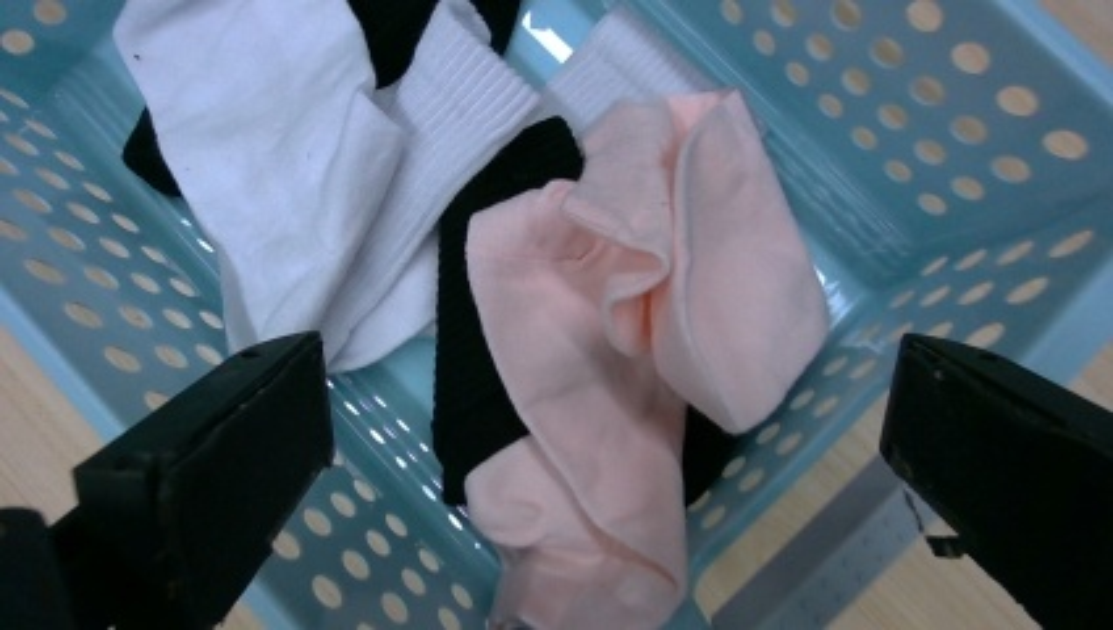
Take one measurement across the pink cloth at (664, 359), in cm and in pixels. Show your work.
True span: about 9.7 cm
Edge pixels: (494, 359), (809, 359)
Apparent span = 809 - 494 = 315 px
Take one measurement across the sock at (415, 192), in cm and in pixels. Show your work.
True span: about 10.8 cm
Edge pixels: (331, 356), (490, 48)
Apparent span = sqrt((490 - 331)^2 + (356 - 48)^2) = 347 px
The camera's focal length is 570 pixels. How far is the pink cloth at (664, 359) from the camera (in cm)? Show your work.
Depth = focal length * true span / apparent span = 570 * 9.7 / 315 = 17.6 cm
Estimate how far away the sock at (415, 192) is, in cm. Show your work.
Depth = focal length * true span / apparent span = 570 * 10.8 / 347 = 17.7 cm
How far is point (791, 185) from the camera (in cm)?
20.2
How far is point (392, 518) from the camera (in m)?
0.181
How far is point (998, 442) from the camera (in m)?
0.067
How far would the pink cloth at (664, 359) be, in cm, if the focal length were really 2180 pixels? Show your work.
Depth = focal length * true span / apparent span = 2180 * 9.7 / 315 = 67.1 cm
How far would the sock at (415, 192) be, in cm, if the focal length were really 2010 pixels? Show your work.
Depth = focal length * true span / apparent span = 2010 * 10.8 / 347 = 62.6 cm
